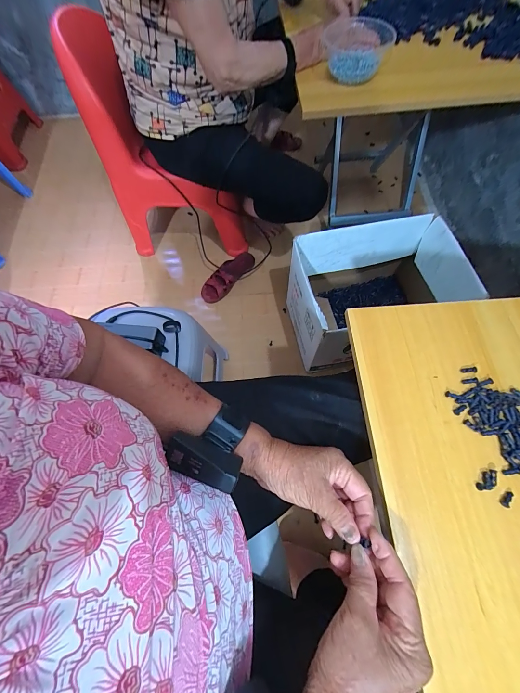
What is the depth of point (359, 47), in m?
0.61
